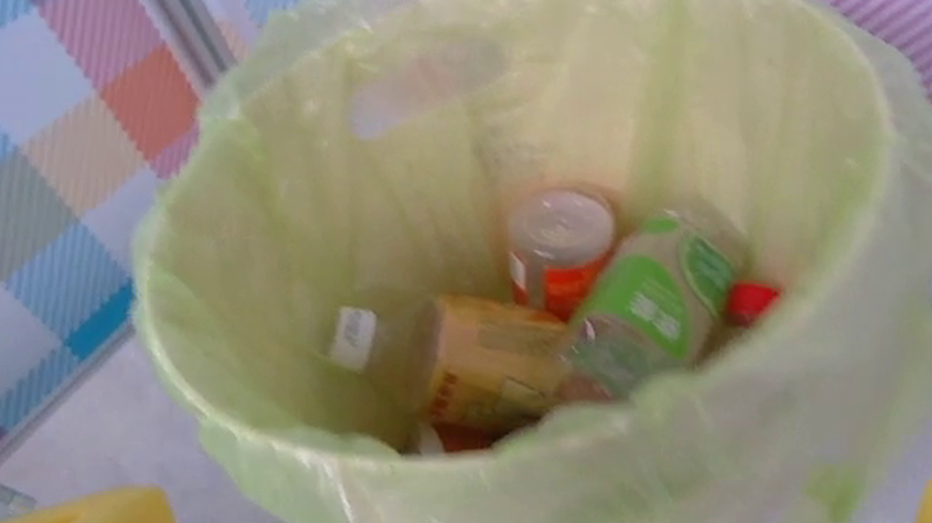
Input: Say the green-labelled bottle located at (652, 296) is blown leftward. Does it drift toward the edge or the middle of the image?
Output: the middle
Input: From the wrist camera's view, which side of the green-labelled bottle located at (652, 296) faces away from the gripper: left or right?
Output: right
